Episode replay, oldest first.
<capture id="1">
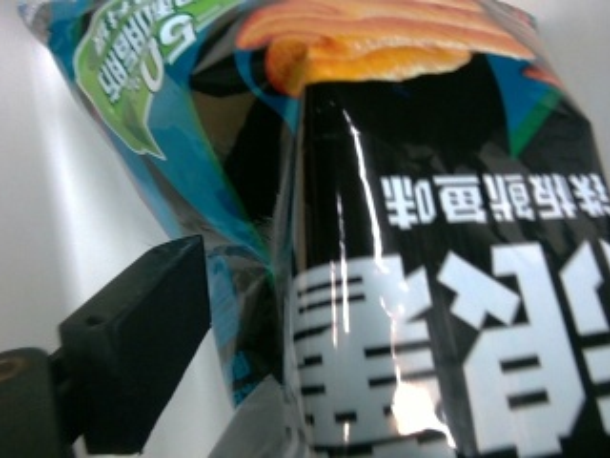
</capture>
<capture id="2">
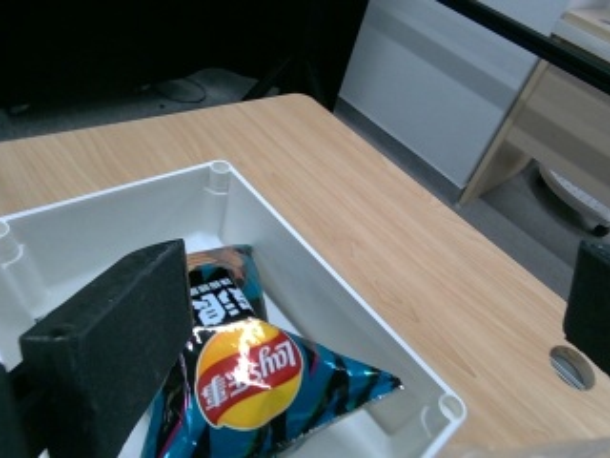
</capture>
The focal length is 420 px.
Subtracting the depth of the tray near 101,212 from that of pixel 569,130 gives 87.1 centimeters.
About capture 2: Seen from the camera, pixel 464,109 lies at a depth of 141.5 centimeters.
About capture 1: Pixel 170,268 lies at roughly 7.8 centimeters from the camera.
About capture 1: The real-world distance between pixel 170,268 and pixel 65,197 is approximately 9.2 centimeters.
